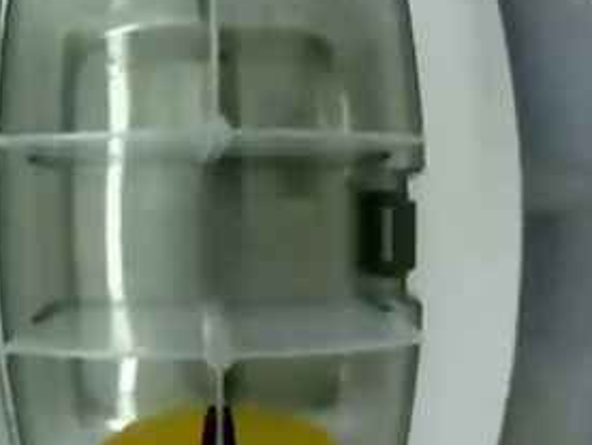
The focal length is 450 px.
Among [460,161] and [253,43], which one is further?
[460,161]

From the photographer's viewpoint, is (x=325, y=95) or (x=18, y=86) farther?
(x=325, y=95)

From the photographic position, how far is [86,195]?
0.483ft

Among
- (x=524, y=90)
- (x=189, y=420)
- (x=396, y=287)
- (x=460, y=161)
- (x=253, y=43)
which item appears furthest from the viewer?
(x=524, y=90)

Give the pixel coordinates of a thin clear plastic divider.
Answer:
[212, 339]

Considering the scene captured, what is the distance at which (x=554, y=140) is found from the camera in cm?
20.2

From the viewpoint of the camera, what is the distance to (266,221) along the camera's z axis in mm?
162

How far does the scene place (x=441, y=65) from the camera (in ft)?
0.587

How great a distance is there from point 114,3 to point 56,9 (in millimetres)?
19

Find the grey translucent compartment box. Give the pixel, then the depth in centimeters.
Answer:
[212,193], 15.8 centimeters

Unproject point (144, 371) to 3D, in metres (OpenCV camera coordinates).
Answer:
(-0.054, 0.055, 0.154)

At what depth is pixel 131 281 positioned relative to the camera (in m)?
0.152

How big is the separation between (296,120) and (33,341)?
0.115 metres

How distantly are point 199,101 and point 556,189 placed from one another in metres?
0.177

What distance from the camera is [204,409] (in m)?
0.103

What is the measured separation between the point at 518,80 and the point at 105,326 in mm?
220

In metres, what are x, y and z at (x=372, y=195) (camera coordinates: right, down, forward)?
(0.026, -0.009, 0.150)

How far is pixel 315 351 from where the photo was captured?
0.113 metres

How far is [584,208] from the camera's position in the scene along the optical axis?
0.193 metres
